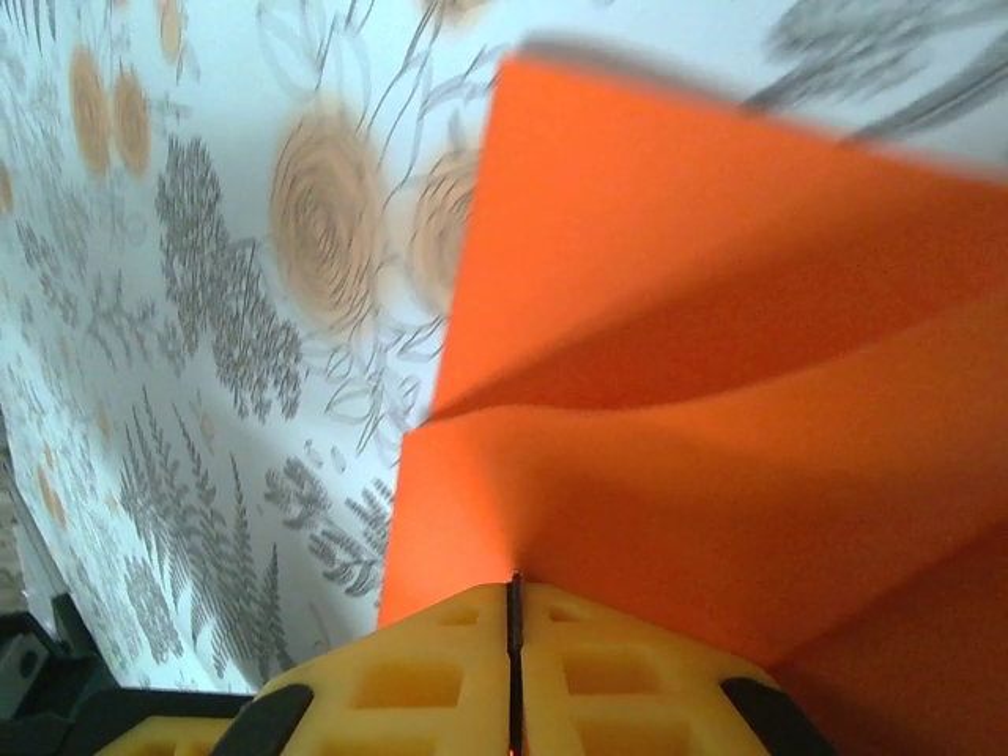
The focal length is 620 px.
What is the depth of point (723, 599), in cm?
6.9
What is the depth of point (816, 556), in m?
0.06
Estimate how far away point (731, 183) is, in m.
0.06
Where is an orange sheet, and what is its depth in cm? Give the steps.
Pixel: (722, 400)
Edge pixels: (696, 637), (824, 138)
Span in pixels = sqrt((824 - 696)**2 + (637 - 138)**2) = 515 px
Physical span ~ 5.5 cm
Depth = focal length * physical span / span in pixels = 620 * 5.5 / 515 = 6.6 cm
